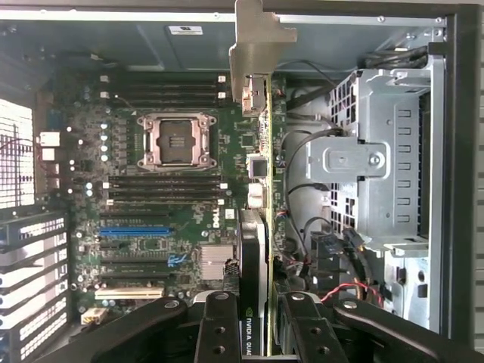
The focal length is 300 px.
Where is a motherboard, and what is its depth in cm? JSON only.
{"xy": [165, 159], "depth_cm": 38.7}
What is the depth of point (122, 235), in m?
0.390
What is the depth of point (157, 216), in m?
0.390
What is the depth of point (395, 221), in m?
0.320
